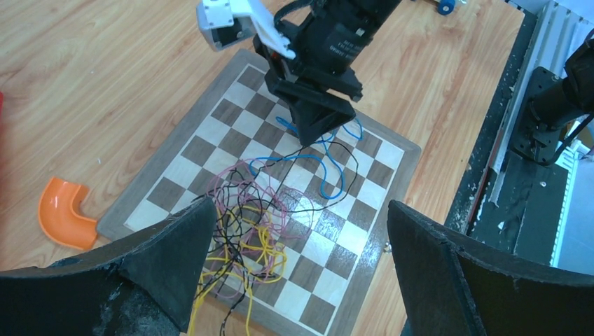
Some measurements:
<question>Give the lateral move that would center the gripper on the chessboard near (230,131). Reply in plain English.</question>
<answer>Laterally, the chessboard lies away from the gripper tips by 88 mm left.</answer>
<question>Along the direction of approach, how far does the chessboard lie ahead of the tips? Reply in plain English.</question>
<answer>Along the gripper's pointing direction, the chessboard lies ahead of the fingertips by 190 mm.</answer>
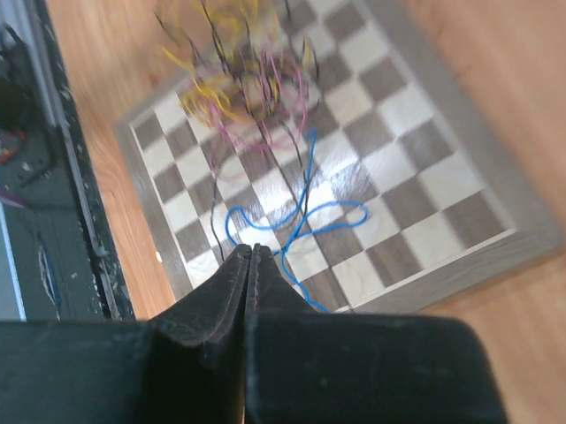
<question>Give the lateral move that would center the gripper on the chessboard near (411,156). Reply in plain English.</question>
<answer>Laterally, the chessboard lies away from the gripper tips by 113 mm right.</answer>
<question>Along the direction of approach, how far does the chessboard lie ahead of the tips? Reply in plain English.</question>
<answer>Along the gripper's pointing direction, the chessboard lies ahead of the fingertips by 125 mm.</answer>
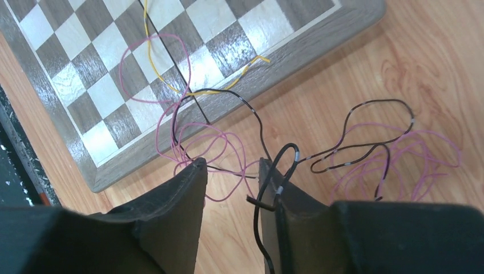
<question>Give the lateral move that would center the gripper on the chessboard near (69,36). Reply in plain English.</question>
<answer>Laterally, the chessboard lies away from the gripper tips by 147 mm left.</answer>
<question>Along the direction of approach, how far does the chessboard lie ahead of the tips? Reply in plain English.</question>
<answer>Along the gripper's pointing direction, the chessboard lies ahead of the fingertips by 125 mm.</answer>
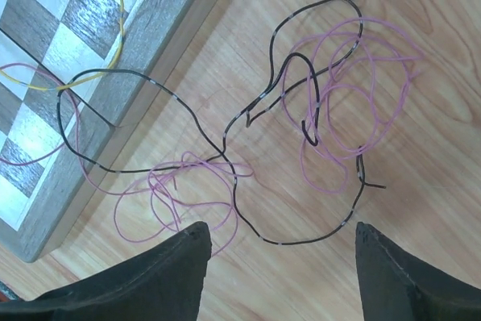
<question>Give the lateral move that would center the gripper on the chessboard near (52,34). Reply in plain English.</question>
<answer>Laterally, the chessboard lies away from the gripper tips by 128 mm left.</answer>
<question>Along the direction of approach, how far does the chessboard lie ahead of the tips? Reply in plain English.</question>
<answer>Along the gripper's pointing direction, the chessboard lies ahead of the fingertips by 106 mm.</answer>
